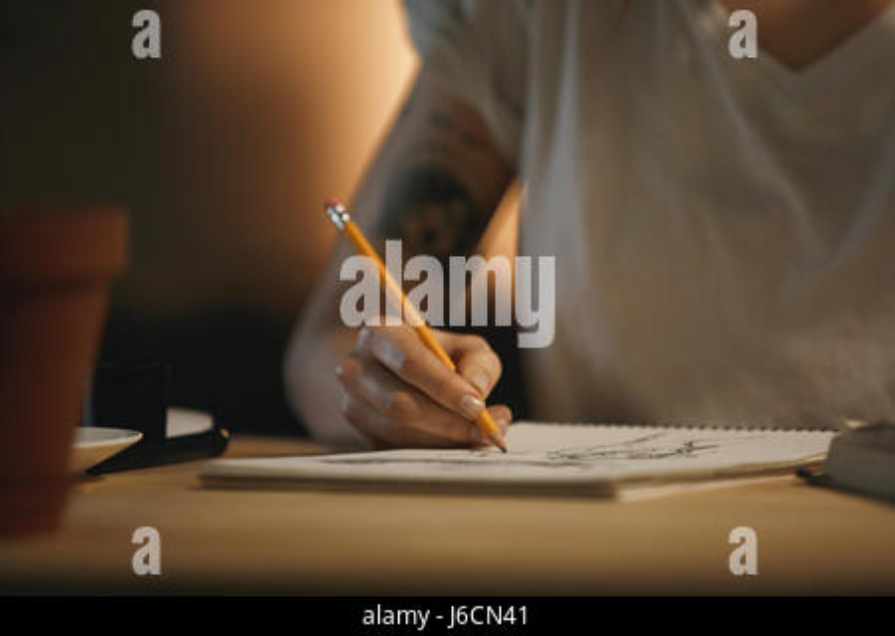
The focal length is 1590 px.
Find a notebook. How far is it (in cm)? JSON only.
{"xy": [547, 466], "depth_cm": 75.5}
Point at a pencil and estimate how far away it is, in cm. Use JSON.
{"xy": [406, 307], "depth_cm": 89.8}
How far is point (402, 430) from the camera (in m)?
0.904
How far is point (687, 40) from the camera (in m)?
1.182
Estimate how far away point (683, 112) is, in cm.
119.2
